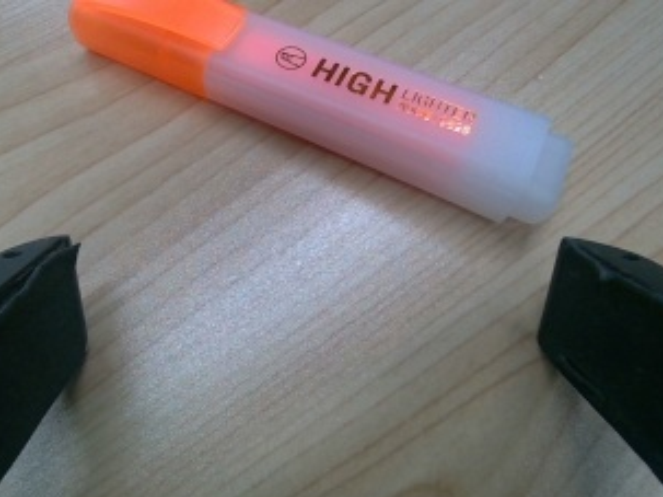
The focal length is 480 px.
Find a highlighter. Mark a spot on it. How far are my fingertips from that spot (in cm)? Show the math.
Where the fingertips would meet: pixel (325, 290), depth ≈ 11.2 cm
Highlighter: pixel (333, 103), depth ≈ 10.3 cm
Forward = object depth - fingertip depth = 10.3 - 11.2 = -0.9 cm
Right of the fingertips ≈ 0.1 cm
Down from the fingertips ≈ -4.1 cm
Straight-line distance = sqrt(forward^2 + right^2 + down^2) = sqrt((-0.9)^2 + 0.1^2 + (-4.1)^2) = 4.2 cm
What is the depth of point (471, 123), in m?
0.099
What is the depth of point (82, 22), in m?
0.115
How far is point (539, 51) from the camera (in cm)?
12.7
